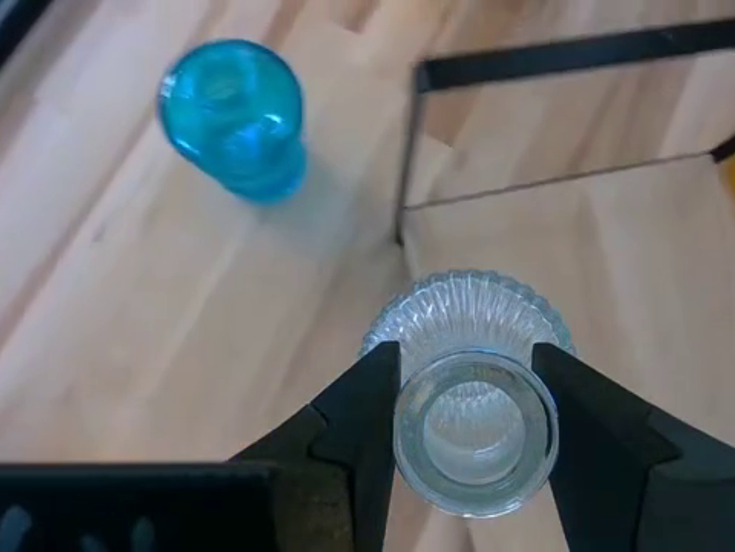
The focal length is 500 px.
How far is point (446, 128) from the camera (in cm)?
33.8
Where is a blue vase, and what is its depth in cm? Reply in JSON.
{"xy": [231, 106], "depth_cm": 23.0}
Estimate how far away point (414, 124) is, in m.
0.170
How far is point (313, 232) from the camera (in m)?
0.316
